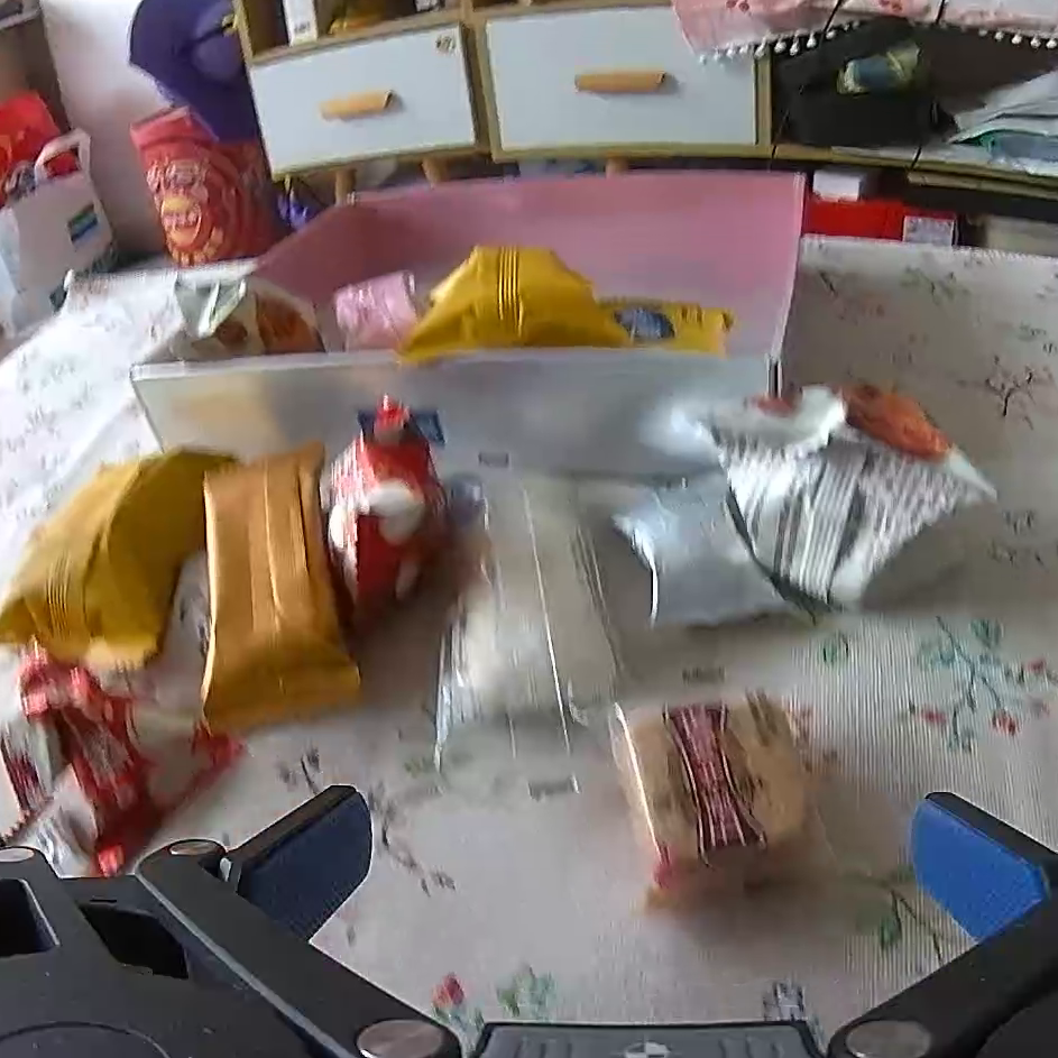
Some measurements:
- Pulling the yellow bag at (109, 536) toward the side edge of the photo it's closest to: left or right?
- left
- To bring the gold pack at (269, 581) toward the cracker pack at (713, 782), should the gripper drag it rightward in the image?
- yes
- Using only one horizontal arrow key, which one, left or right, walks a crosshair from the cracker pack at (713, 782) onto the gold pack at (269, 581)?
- left
